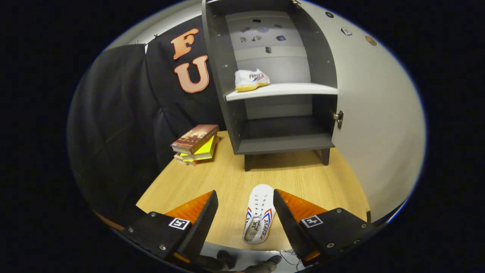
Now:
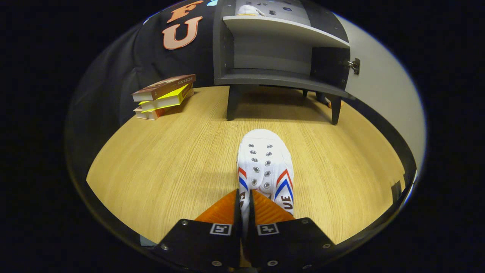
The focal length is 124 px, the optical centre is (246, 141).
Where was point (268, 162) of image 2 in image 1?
[263, 204]
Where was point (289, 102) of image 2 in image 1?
hidden
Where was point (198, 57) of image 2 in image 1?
[216, 104]
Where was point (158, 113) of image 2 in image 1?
[196, 162]
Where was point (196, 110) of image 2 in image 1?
[224, 160]
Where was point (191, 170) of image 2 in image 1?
[225, 204]
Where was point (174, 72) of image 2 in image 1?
[198, 115]
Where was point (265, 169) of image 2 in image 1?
[261, 208]
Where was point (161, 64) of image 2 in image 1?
[185, 105]
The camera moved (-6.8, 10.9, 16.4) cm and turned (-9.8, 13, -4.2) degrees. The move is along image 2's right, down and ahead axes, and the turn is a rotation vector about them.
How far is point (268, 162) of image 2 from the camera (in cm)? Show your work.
Match in image 1: (263, 204)
Lens distortion: too large to triangulate
Depth ≈ 16.0 cm
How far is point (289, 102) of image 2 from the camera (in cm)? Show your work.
Match in image 1: hidden, so can't triangulate
Depth ≈ 42.0 cm
